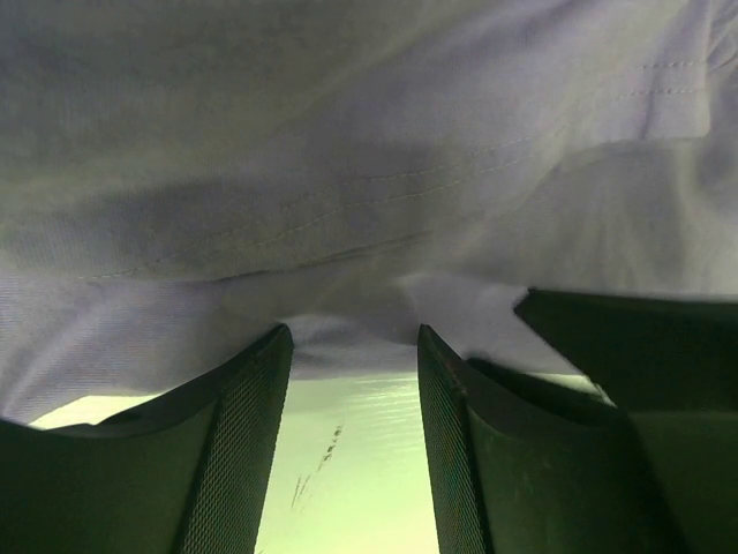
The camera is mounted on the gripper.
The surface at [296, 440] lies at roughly 17.9 cm from the camera.
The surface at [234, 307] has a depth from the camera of 13.3 cm.
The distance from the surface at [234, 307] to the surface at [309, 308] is 2.3 cm.
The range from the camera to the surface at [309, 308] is 14.2 cm.
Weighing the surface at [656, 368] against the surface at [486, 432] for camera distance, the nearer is the surface at [486, 432].
